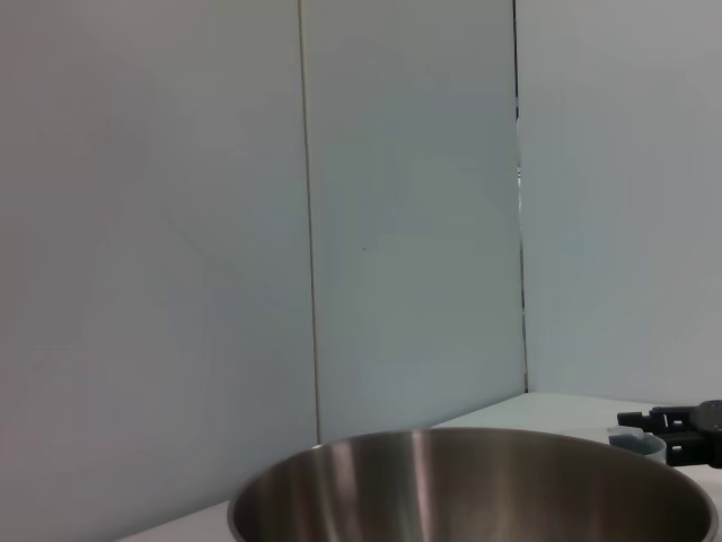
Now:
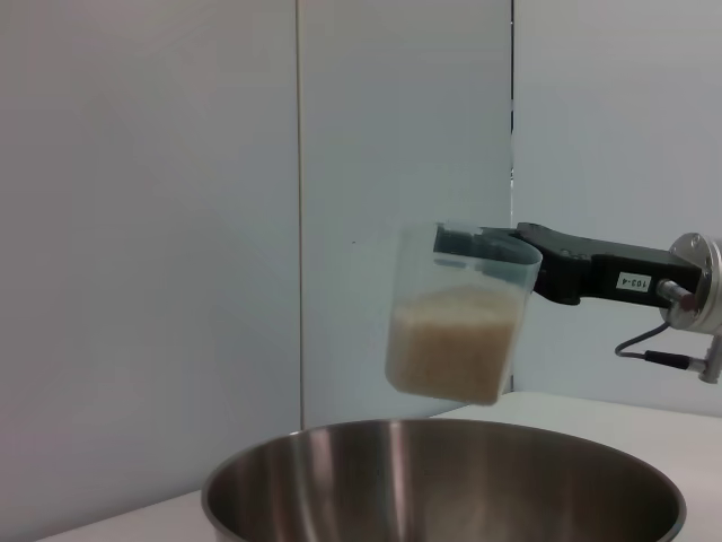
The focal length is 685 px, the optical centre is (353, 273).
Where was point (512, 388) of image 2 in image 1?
[527, 388]
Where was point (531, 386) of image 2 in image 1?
[546, 386]
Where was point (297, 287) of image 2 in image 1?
[309, 295]
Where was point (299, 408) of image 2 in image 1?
[315, 416]
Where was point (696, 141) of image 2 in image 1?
[706, 136]
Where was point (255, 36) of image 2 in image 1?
[261, 46]
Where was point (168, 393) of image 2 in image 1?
[185, 407]
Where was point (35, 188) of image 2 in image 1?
[47, 206]
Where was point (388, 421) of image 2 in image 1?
[410, 432]
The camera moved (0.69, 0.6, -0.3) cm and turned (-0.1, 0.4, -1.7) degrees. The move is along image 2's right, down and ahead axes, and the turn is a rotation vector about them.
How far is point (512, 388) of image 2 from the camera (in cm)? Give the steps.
In image 1: (527, 388)
Lens distortion: small
Corrected for the turn = (527, 388) rotated by (0.1, -0.4, 1.7) degrees = (518, 392)
Parallax in x = 518 - 512 = 6 px, too small to triangulate
Depth by eye: about 94.5 cm
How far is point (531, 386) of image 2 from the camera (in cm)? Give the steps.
In image 1: (546, 386)
Lens distortion: small
Corrected for the turn = (546, 386) rotated by (0.1, -0.4, 1.7) degrees = (537, 390)
Parallax in x = 537 - 531 = 6 px, too small to triangulate
Depth by eye: about 92.9 cm
